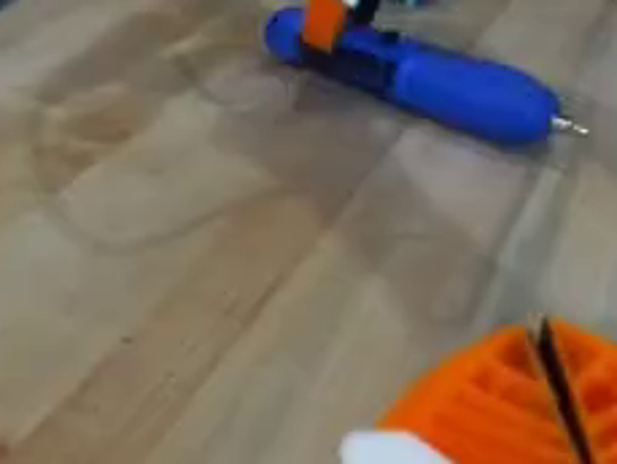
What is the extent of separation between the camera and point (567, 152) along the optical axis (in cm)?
63.6

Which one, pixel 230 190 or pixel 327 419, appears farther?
pixel 230 190

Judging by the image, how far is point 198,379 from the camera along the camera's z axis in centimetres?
41.3

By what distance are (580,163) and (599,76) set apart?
150 mm

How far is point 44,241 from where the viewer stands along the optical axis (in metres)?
0.48

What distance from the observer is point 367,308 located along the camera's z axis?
46.9 cm

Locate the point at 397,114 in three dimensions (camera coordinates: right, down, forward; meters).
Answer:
(0.058, -0.076, 0.651)

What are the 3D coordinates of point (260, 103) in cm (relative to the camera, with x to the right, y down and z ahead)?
(-3.1, -8.1, 63.8)

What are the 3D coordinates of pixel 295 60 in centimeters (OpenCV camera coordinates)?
(-0.9, -11.6, 68.1)

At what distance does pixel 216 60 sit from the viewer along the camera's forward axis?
0.69m

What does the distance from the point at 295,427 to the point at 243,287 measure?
0.10 m

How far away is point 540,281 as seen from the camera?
506 mm

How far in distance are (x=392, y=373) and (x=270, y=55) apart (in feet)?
1.10

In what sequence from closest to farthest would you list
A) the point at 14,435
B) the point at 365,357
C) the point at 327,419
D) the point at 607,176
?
the point at 14,435
the point at 327,419
the point at 365,357
the point at 607,176

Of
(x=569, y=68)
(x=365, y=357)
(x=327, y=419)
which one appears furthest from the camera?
(x=569, y=68)

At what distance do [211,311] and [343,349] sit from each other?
2.53 inches

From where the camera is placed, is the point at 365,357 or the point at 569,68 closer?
the point at 365,357

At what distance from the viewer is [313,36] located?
2.070ft

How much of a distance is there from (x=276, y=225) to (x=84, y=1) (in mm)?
316

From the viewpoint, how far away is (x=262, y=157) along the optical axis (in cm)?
58.0

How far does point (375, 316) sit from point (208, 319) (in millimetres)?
80

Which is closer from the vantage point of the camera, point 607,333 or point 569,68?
point 607,333

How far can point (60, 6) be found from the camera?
2.406 ft
